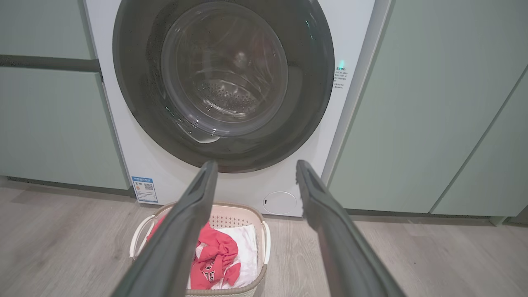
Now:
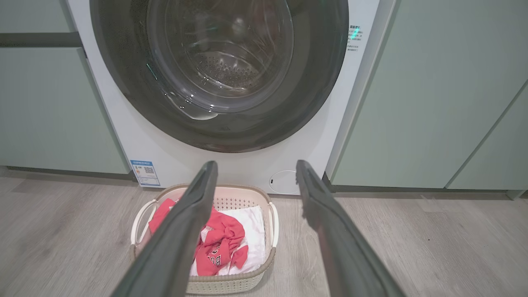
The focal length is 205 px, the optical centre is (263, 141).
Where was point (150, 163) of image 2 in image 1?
[150, 180]
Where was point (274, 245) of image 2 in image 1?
[266, 262]
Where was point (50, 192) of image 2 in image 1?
[48, 205]
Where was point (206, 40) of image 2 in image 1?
[210, 69]
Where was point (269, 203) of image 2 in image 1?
[263, 222]
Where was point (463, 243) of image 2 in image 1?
[448, 268]
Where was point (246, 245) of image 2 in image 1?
[238, 262]
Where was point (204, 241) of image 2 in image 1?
[199, 258]
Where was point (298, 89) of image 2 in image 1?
[291, 118]
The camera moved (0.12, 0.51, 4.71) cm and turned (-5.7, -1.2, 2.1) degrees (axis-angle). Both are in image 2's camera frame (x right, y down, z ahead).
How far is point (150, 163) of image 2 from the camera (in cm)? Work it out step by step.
Match in image 1: (150, 180)
Lens distortion: small
With the camera's turn undone = (150, 180) rotated by (5.7, 1.2, -2.1) degrees = (158, 163)
Parallax in x = 158 - 150 = 8 px, too small to triangulate
Depth ≈ 61.8 cm
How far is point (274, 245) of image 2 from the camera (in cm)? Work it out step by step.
Match in image 1: (266, 262)
Lens distortion: small
With the camera's turn undone = (266, 262) rotated by (5.7, 1.2, -2.1) degrees = (274, 236)
Parallax in y = 236 - 245 = -9 px, too small to triangulate
Depth ≈ 41.4 cm
